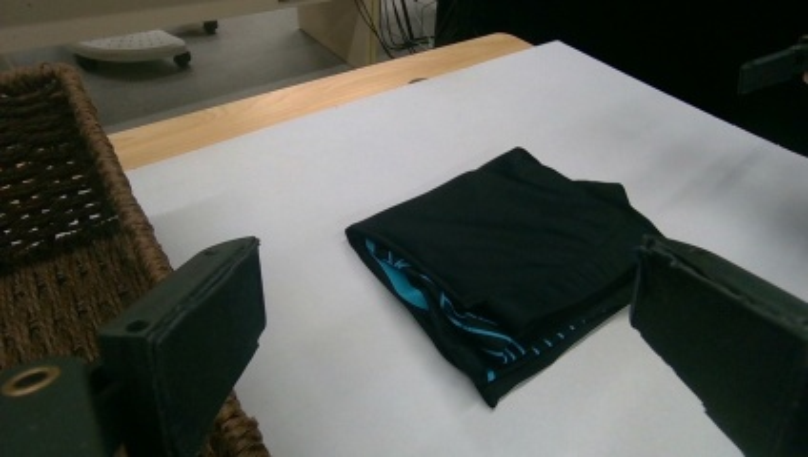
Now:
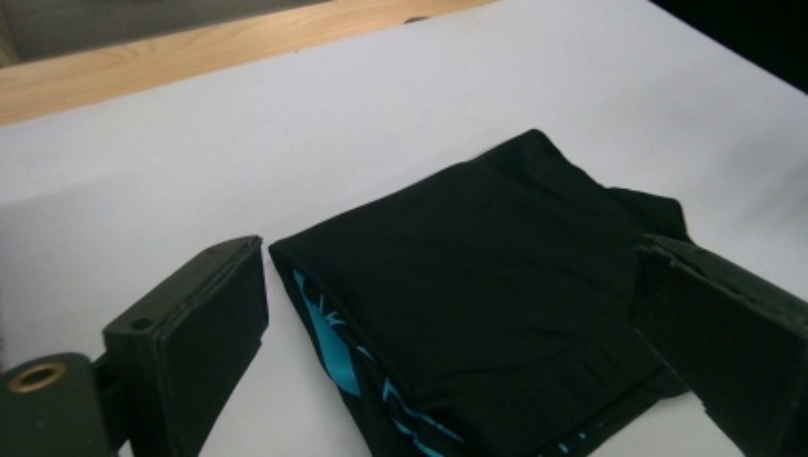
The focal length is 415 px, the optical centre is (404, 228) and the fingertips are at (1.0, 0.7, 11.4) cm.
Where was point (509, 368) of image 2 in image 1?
[519, 282]
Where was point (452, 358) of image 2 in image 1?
[482, 279]
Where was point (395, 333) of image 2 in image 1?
[444, 267]
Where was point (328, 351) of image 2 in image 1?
[399, 285]
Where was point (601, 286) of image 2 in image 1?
[573, 237]
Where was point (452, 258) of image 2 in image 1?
[473, 226]
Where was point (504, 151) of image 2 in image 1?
[498, 162]
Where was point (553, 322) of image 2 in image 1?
[544, 258]
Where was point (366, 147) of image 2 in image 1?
[399, 166]
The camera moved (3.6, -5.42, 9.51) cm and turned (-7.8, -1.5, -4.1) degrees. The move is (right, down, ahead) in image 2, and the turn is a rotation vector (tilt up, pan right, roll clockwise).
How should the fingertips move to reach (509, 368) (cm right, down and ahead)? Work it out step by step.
Match in image 1: (519, 282)
Lens distortion: small
Corrected for the turn = (519, 282) rotated by (7.8, 1.5, 4.1) degrees = (527, 234)
Shift in y = 234 - 368 = -134 px
Pixels from centre = 234 - 228 = 6 px
Depth = (focal length * move down - pixels from centre * move ahead) / shift = (415 * (-5.42) - 6 * 9.51) / (-134) = (-2249.3 - 57.06) / (-134) = -2306.36 / (-134) = 17.2 cm
Right of the camera = (x - centre x) * depth / focal length = (509 - 404) * 17.2 / 415 = 4.4 cm
Down from the camera = (y - centre y) * depth / focal length = (368 - 228) * 17.2 / 415 = 5.8 cm
Offset = (right, down, depth) - fingertips = (4.4, 5.8, 17.2) - (1.0, 0.7, 11.4) = (3.4, 5.1, 5.8) cm
Between the fingers? no
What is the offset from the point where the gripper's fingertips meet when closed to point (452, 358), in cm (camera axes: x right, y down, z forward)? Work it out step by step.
Match in image 1: (482, 279)
Lens distortion: small
Corrected for the turn = (482, 279) rotated by (7.8, 1.5, 4.1) degrees = (491, 228)
Shift in y = 228 - 358 = -130 px
Pixels from centre = 228 - 228 = 0 px
Depth = (focal length * move down - pixels from centre * move ahead) / shift = (415 * (-5.42) - 0 * 9.51) / (-130) = (-2249.3 - 0) / (-130) = -2249.3 / (-130) = 17.3 cm
Right of the camera = (x - centre x) * depth / focal length = (452 - 404) * 17.3 / 415 = 2.0 cm
Down from the camera = (y - centre y) * depth / focal length = (358 - 228) * 17.3 / 415 = 5.4 cm
Offset = (right, down, depth) - fingertips = (2.0, 5.4, 17.3) - (1.0, 0.7, 11.4) = (1.0, 4.7, 5.9) cm
Between the fingers? no
